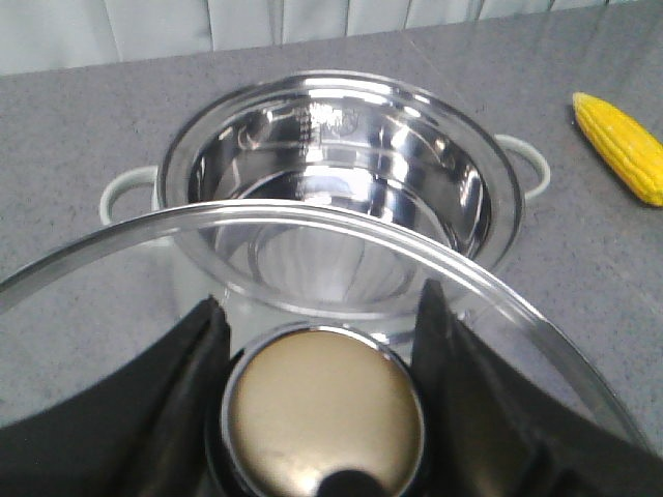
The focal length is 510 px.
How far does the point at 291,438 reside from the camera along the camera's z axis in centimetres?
9.0

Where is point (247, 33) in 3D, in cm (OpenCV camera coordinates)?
(-11.2, -25.2, 67.0)

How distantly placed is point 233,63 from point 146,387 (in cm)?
63.1

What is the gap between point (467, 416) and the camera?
0.090m

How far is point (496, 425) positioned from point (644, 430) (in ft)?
1.210

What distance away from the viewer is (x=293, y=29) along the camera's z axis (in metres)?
0.692

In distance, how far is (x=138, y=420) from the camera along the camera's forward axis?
0.233 feet

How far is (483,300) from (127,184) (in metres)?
0.252

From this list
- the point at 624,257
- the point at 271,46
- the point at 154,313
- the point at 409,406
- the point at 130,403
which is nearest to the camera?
the point at 130,403

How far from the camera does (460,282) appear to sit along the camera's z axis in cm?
18.3

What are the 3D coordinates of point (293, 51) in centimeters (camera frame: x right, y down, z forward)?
(-5.2, -23.5, 68.8)

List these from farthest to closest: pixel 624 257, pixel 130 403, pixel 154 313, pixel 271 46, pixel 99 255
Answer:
pixel 271 46 > pixel 624 257 > pixel 154 313 > pixel 99 255 > pixel 130 403

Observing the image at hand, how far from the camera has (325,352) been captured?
10.4 centimetres

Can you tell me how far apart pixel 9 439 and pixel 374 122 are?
1.241 ft

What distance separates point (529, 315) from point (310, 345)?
3.85 inches

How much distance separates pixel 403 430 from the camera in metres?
0.094

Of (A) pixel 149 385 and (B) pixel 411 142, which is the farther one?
(B) pixel 411 142

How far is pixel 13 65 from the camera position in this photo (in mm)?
605

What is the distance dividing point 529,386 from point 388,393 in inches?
1.05

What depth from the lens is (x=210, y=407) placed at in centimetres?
9.8

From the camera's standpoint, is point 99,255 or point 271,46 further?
point 271,46

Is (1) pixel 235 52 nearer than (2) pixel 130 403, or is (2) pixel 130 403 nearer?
(2) pixel 130 403

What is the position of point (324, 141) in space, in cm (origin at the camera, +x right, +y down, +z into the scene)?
(-0.7, -7.2, 43.2)
